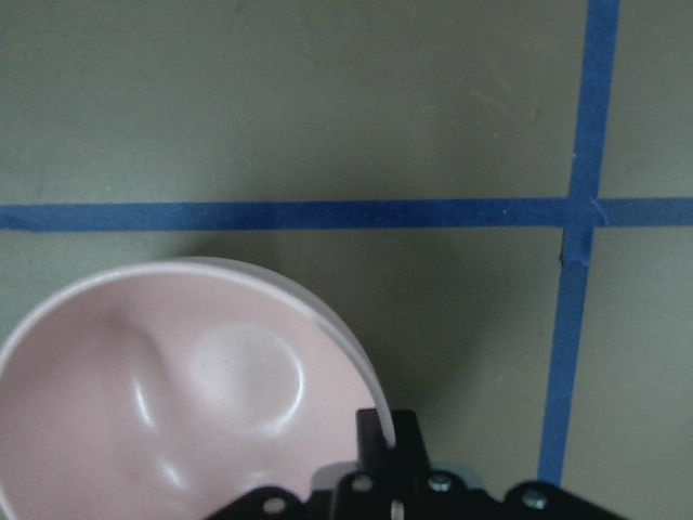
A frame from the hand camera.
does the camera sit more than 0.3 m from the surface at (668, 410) no
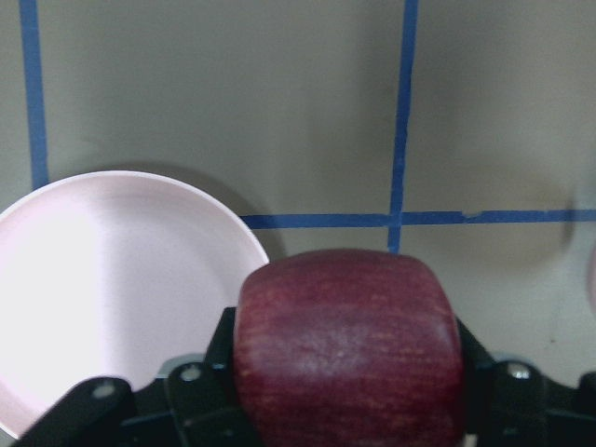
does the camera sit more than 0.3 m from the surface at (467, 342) no
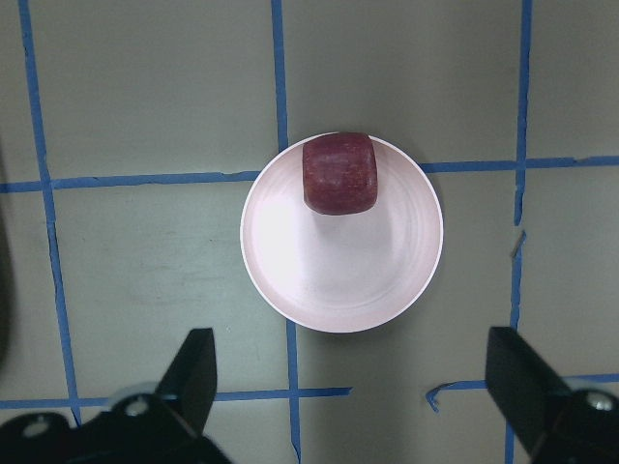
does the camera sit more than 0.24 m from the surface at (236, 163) yes
